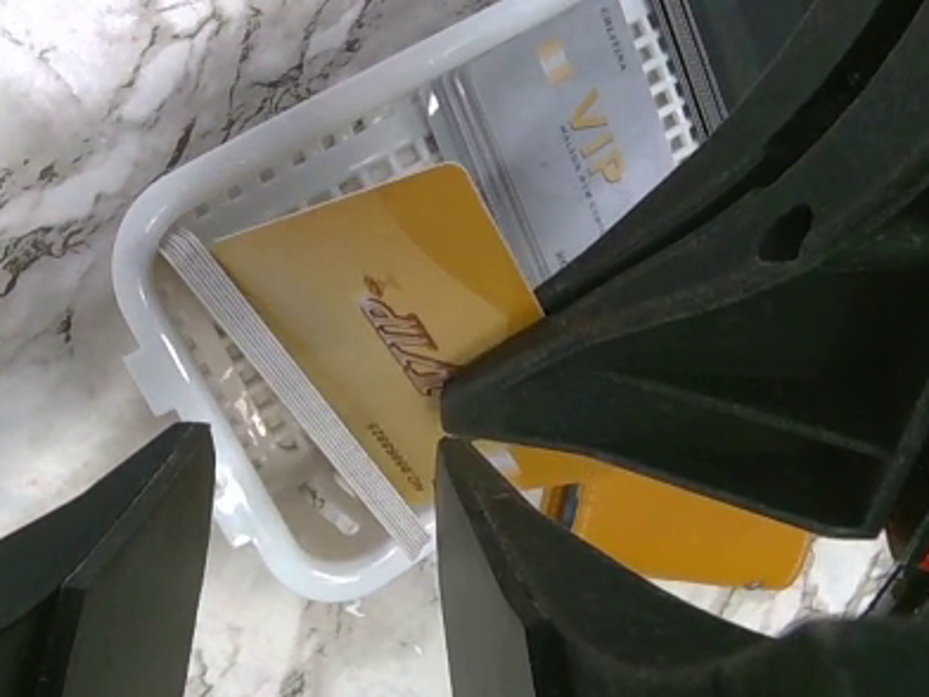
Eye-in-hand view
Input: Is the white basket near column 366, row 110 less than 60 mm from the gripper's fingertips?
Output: No.
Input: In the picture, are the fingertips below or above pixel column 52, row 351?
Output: Below.
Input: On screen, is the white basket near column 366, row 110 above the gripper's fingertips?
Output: Yes.
